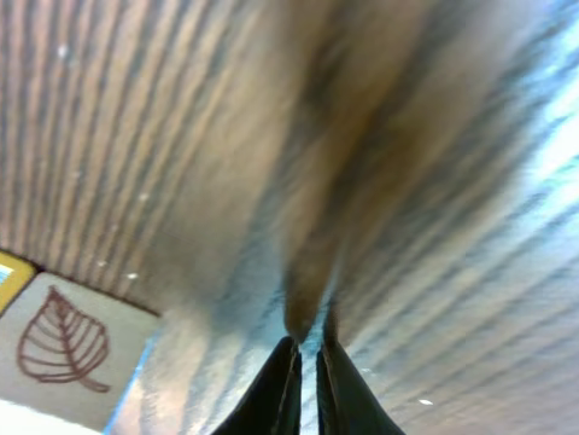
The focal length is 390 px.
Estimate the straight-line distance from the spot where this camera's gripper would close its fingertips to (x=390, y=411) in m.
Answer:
0.037

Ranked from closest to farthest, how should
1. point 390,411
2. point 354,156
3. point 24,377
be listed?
point 354,156, point 24,377, point 390,411

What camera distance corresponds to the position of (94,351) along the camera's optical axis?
0.089 m

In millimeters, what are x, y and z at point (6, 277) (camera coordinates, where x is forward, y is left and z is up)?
(90, 64, -13)

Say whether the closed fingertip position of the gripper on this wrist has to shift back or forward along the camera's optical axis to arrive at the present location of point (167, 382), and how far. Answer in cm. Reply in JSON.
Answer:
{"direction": "forward", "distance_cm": 3.1}

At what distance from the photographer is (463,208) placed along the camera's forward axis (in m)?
0.062

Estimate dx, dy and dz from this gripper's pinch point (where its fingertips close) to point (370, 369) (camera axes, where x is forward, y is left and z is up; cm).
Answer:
(0.4, -1.6, -0.4)

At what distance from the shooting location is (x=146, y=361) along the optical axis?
11.9 cm

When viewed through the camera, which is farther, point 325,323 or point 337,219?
point 325,323

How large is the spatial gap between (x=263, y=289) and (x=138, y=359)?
0.034 metres

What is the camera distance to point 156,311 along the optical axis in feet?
0.328

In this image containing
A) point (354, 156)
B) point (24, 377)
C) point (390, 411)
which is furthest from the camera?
point (390, 411)

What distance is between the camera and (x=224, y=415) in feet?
0.440

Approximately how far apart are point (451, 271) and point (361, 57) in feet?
0.140

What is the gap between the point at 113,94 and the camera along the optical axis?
0.203 feet

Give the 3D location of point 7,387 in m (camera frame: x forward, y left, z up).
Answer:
(0.078, 0.055, -0.033)

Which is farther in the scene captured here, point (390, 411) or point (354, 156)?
point (390, 411)

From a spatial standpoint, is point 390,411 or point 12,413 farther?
point 390,411

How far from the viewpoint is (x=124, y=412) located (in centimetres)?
15.1

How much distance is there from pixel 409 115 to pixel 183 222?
0.152 ft

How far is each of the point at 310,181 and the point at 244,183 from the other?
0.46 inches

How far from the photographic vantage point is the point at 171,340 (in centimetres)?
10.7

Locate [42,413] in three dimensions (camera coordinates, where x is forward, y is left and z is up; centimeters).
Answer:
(7.8, 4.8, -3.8)

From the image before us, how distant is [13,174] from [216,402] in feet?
0.299

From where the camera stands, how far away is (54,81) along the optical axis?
0.062 metres

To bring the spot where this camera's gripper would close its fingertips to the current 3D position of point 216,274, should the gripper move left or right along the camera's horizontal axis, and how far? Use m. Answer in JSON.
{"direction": "left", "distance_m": 0.020}
